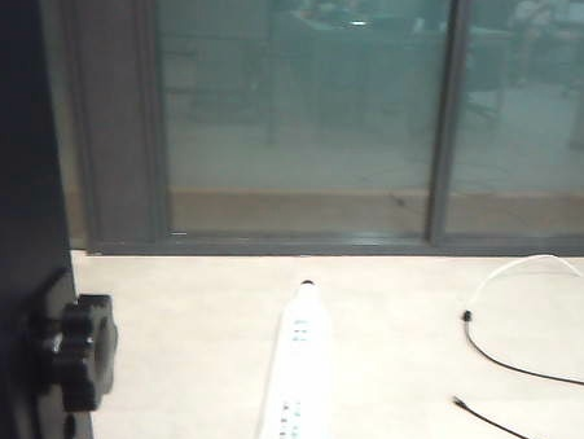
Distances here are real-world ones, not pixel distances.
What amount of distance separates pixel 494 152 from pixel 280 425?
2205 mm

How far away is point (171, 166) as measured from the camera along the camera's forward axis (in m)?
2.07

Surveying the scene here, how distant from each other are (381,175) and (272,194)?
405mm

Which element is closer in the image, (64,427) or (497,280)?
(64,427)

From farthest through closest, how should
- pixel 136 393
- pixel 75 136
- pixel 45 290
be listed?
pixel 75 136
pixel 136 393
pixel 45 290

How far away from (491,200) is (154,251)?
50.18 inches

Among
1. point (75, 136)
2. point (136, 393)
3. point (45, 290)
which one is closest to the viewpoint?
point (45, 290)

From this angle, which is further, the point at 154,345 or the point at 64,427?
the point at 154,345

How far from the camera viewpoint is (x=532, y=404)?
1473 millimetres

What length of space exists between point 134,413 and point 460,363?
880 millimetres

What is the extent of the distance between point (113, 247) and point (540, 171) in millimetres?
1601

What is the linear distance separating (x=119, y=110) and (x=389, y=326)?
1.10 metres

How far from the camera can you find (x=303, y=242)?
218.9cm

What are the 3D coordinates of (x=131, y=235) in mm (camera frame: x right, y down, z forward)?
(-561, 56, 2105)

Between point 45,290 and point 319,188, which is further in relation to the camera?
point 319,188

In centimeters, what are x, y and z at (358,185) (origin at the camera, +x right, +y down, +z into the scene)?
(24.3, -12.4, 215.7)

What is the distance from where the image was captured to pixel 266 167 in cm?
209.9

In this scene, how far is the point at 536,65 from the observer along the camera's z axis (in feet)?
6.74

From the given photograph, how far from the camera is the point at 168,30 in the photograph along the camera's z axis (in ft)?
6.26

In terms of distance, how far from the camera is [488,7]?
1.97m

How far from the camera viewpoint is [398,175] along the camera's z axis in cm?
215.8

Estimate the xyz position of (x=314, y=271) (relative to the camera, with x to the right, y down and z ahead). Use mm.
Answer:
(79, 186, 2107)

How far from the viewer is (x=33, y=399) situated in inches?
4.29
